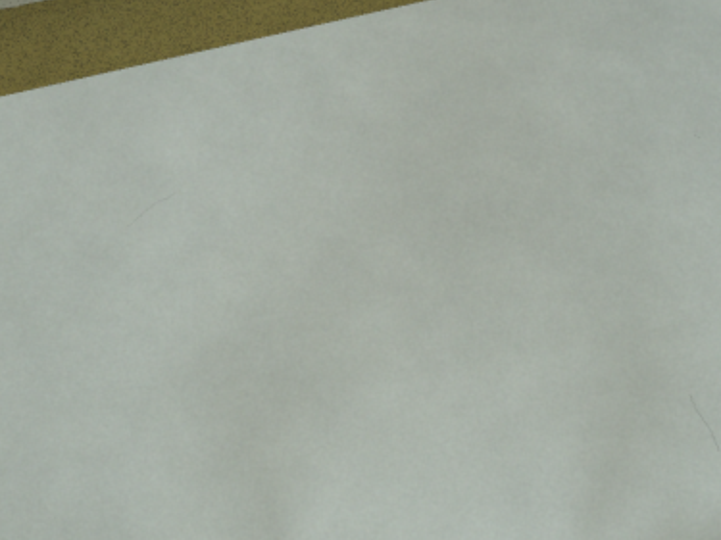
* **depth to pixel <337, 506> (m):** 0.18
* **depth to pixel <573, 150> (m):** 0.25
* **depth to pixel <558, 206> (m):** 0.23
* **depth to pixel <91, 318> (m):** 0.21
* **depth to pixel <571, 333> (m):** 0.21
